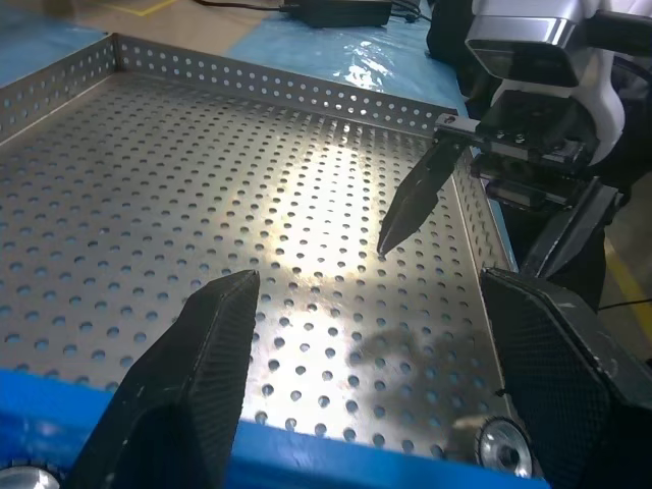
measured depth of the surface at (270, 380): 21 cm.
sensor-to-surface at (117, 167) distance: 32 cm.
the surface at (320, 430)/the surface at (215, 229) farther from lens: The surface at (215, 229).
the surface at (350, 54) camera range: 65 cm.
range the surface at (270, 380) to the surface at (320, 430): 4 cm.
